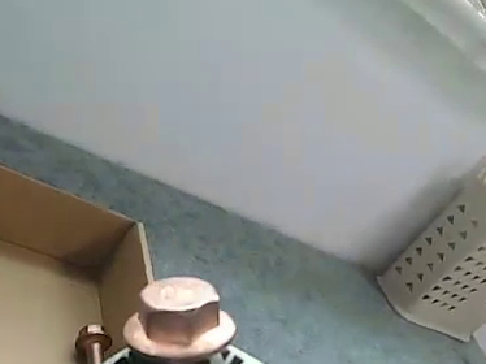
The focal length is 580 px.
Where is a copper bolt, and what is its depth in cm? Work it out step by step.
Position in the image: (94, 341)
Edge pixels: (78, 354), (108, 334)
Size in pixels = √((108 − 78)² + (354 − 334)²) = 36 px
Actual size ≈ 2.0 cm
Distance = focal length × actual size / size in pixels = 580 × 2.0 / 36 = 32.2 cm
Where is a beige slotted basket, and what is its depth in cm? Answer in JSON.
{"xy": [476, 259], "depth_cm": 62.8}
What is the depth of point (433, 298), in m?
0.658
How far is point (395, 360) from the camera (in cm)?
57.5
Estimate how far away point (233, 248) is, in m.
0.539
